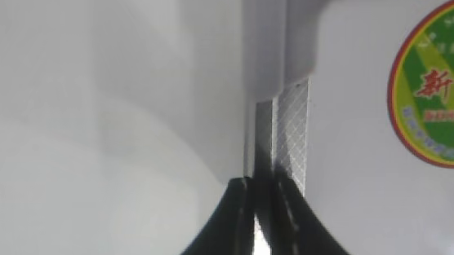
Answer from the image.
### Give the straight-line distance between the round green sticker at x=453, y=79 and the tool tip. A rough figure will do. Write numbers in words.
Seventy-one millimetres

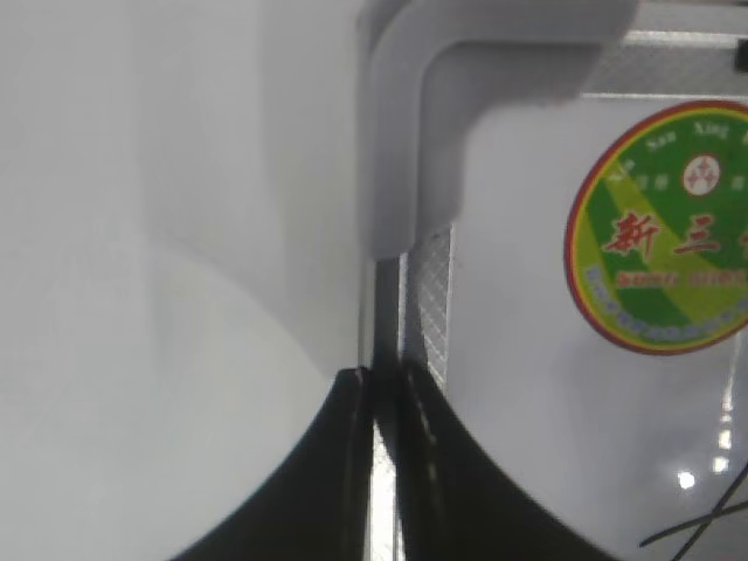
### Give the straight-line distance between the round green sticker at x=658, y=227 and the tool tip. A rough figure will do. Write numbers in words.
Seventy-one millimetres

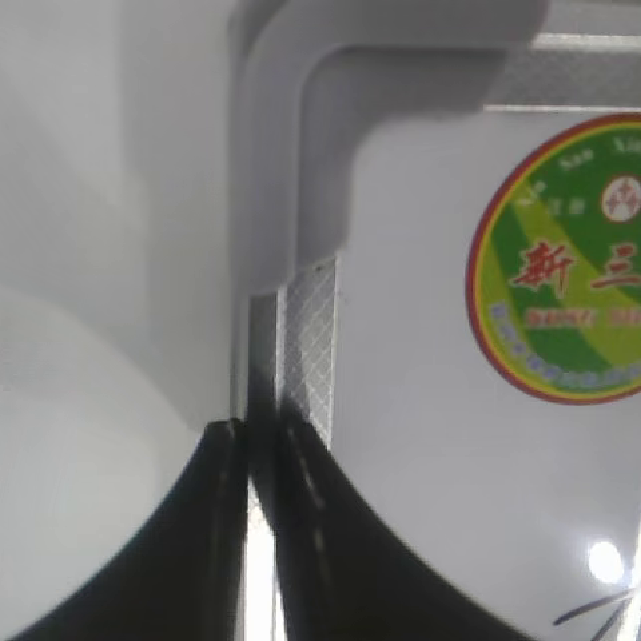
### Give the straight-line distance between the round green sticker at x=573, y=261 and the tool tip. A rough figure will do. Write numbers in words.
Seventy-one millimetres

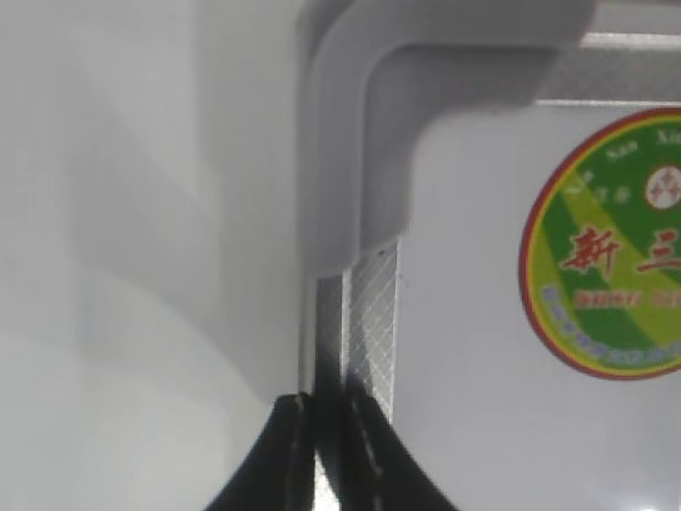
### Give the straight-line distance between the round green sticker at x=617, y=269 and the tool tip. A rough figure will do. Write numbers in words.
Sixty-nine millimetres

